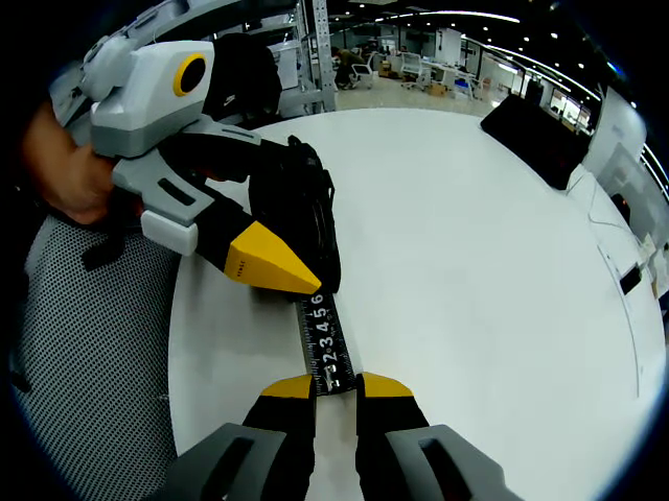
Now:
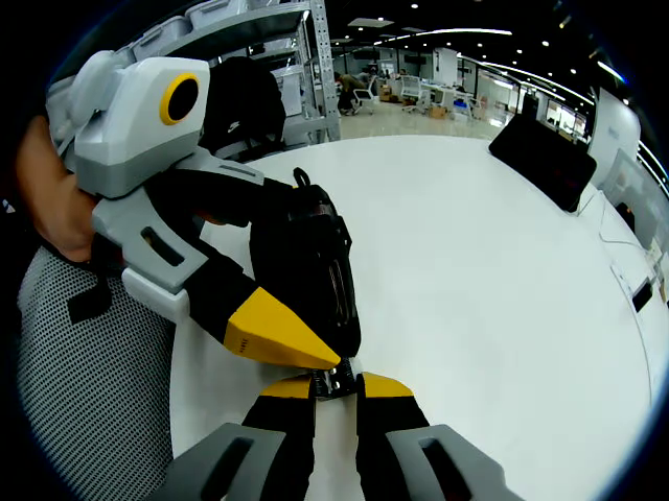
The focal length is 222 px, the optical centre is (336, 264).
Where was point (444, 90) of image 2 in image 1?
[446, 69]
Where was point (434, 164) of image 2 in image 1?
[424, 135]
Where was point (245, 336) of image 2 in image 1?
[243, 258]
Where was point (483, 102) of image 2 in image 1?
[486, 84]
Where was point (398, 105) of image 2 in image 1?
[397, 81]
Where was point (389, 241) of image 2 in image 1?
[375, 199]
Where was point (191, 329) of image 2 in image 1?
[191, 277]
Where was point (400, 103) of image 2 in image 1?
[400, 79]
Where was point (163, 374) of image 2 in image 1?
[162, 327]
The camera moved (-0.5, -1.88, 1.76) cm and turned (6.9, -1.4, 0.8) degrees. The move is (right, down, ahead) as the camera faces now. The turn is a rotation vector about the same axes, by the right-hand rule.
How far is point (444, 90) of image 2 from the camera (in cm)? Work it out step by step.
Same point in image 1: (446, 69)
Lens distortion: too large to triangulate
Estimated depth ≈ 266.3 cm
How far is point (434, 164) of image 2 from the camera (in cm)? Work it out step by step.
Same point in image 1: (424, 135)
Lens distortion: too large to triangulate
Estimated depth ≈ 30.0 cm
